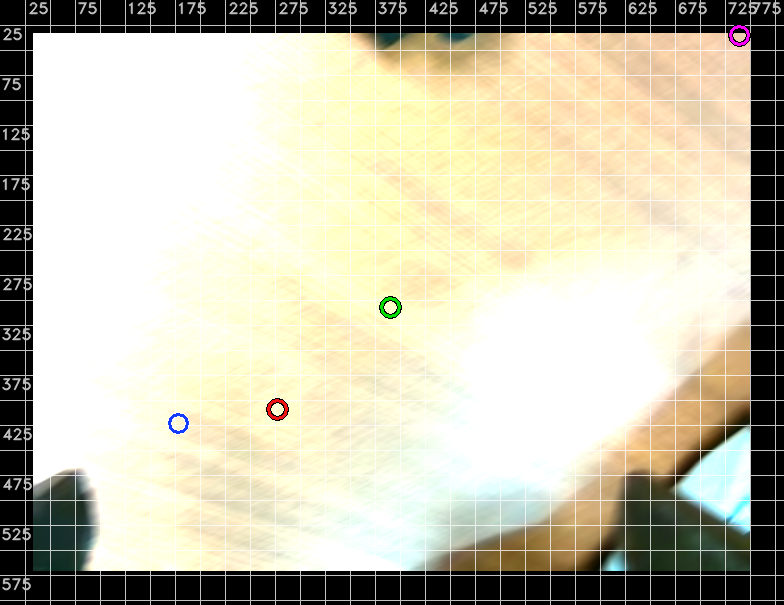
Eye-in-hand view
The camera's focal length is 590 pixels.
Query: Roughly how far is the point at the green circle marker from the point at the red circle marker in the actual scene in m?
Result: 0.058
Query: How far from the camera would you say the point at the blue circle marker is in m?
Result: 0.211
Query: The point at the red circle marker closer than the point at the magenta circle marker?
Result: yes
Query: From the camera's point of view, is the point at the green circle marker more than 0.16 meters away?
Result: yes
